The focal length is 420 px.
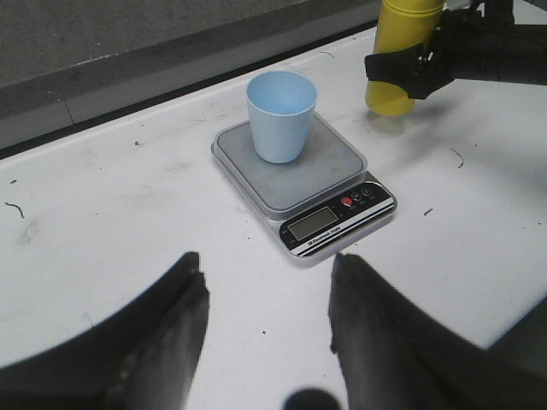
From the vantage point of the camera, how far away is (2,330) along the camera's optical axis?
38.3cm

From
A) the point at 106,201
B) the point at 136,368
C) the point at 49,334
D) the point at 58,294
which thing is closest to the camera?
the point at 136,368

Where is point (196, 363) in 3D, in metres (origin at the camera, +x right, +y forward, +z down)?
(-0.020, 0.107, 0.045)

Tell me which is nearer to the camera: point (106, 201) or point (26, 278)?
point (26, 278)

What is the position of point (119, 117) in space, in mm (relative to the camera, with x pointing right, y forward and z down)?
(-214, 581, -95)

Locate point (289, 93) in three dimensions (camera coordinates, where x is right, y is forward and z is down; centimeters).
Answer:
(1.7, 46.2, -10.2)

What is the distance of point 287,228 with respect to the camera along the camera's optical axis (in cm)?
44.0

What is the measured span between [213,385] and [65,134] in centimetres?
37.9

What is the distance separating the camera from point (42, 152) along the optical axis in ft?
1.744

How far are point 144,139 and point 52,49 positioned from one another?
14.9 cm

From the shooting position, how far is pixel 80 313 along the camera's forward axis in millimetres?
396

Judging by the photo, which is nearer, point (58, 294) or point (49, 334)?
point (49, 334)

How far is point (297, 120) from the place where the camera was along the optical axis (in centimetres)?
41.9

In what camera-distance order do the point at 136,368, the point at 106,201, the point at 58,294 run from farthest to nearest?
the point at 106,201 > the point at 58,294 > the point at 136,368

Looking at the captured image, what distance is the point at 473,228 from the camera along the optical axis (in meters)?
0.477

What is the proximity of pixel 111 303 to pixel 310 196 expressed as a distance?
8.89 inches

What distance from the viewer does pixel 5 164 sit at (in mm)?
517

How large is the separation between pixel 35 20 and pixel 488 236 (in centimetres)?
62.3

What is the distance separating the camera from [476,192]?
513mm

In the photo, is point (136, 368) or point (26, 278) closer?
point (136, 368)

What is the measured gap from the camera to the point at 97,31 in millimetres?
545

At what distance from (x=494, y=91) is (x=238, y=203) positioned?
1.463 ft

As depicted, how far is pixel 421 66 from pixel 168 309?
1.365 feet
